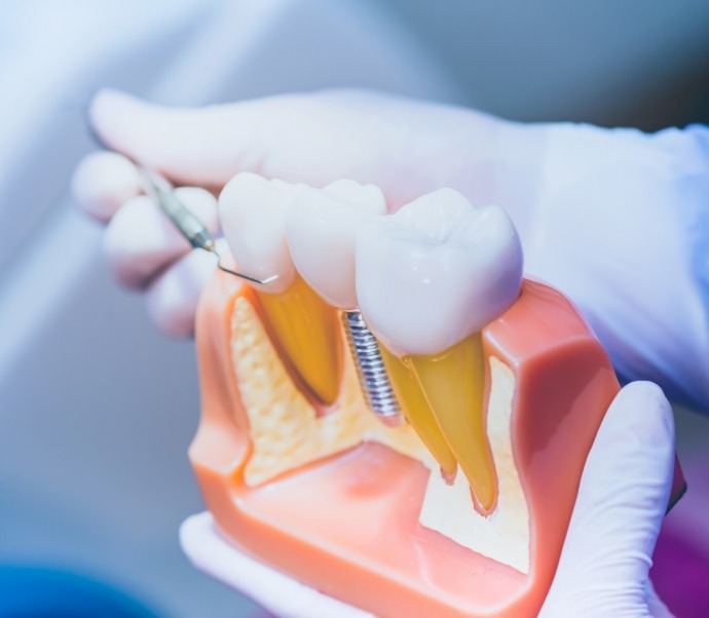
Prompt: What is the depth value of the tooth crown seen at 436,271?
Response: 0.279m

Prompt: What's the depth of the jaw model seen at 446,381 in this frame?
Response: 0.295m

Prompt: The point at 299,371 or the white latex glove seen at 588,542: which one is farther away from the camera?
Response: the point at 299,371

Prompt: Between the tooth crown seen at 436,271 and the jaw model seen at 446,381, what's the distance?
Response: 0.029m

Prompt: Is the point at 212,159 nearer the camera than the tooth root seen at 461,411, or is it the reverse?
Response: the tooth root seen at 461,411

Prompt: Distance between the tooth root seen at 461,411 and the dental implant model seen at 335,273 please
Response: 0.041m

